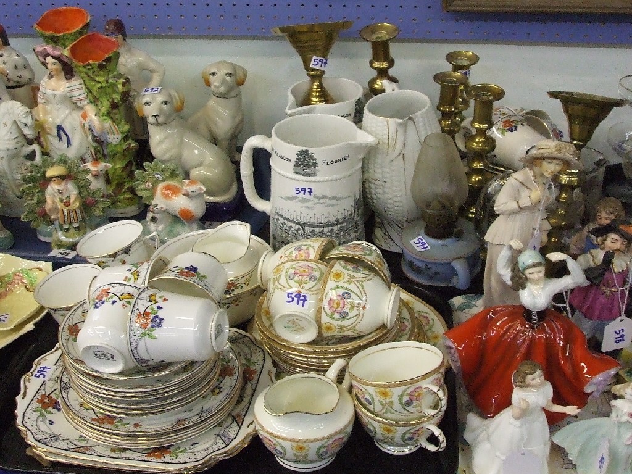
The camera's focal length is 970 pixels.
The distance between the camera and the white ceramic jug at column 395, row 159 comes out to 1.3 meters.
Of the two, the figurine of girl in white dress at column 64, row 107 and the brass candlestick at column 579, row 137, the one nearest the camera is the brass candlestick.
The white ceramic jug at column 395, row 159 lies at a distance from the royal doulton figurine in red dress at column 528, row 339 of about 0.3 meters.
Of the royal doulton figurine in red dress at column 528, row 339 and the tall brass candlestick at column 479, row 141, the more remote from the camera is the tall brass candlestick.
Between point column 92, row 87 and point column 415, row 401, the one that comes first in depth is point column 415, row 401.
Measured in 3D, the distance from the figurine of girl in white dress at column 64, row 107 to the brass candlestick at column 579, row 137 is 0.7 meters.
